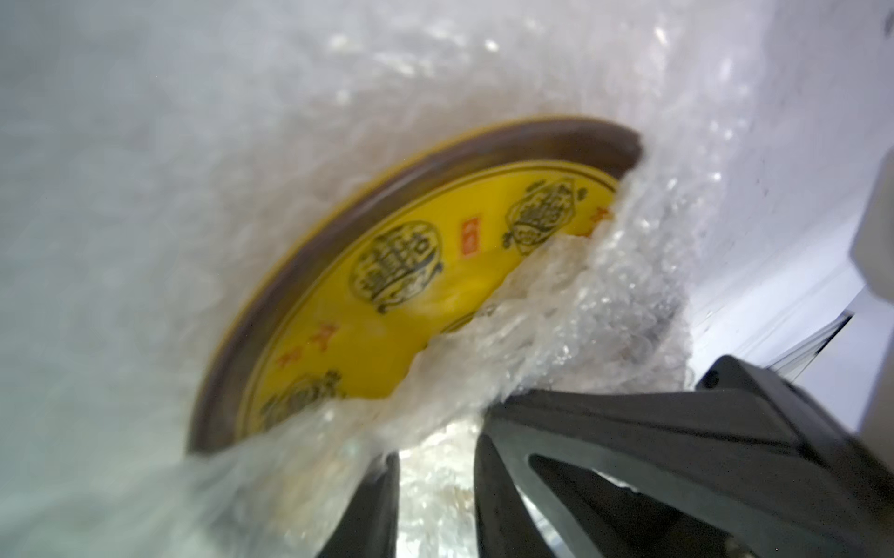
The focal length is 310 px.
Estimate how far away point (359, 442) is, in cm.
7.9
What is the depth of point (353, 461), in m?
0.08
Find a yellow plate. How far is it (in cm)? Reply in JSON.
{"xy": [398, 268], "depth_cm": 7.0}
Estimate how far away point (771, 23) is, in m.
0.09
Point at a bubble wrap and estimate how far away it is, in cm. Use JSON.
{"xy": [318, 97], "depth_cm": 5.2}
